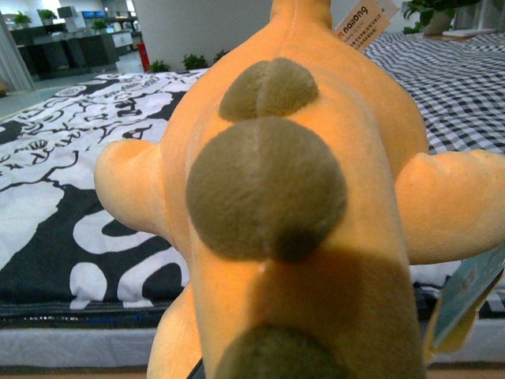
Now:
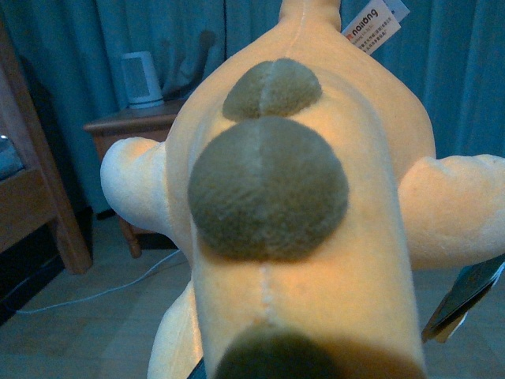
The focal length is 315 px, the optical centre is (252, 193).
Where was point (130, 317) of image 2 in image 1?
hidden
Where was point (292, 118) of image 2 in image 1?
moved
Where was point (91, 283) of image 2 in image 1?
hidden
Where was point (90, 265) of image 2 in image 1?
hidden
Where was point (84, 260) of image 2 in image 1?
hidden
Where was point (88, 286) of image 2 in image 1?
hidden
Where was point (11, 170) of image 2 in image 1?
out of view
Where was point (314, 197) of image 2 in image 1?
moved
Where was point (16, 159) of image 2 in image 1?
out of view
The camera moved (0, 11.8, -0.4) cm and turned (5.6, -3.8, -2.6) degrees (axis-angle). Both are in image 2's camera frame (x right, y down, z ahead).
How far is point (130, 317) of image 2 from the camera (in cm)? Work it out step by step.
Same point in image 1: hidden, so can't triangulate
Depth ≈ 86.5 cm
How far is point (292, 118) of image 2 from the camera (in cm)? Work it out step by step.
Same point in image 1: it moved, so can't triangulate
Depth ≈ 6.4 cm
